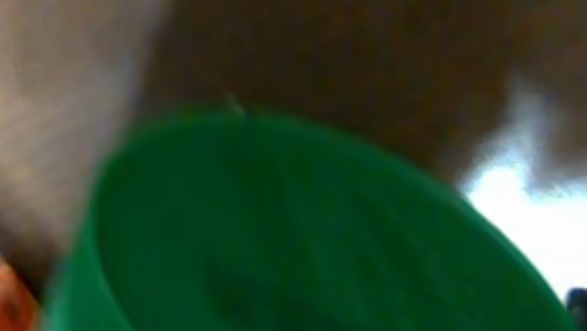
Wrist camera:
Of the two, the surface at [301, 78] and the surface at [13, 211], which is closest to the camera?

the surface at [301, 78]

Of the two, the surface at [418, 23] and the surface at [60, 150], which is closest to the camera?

the surface at [418, 23]

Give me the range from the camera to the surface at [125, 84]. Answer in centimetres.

12 cm

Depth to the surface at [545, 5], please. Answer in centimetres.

10 cm

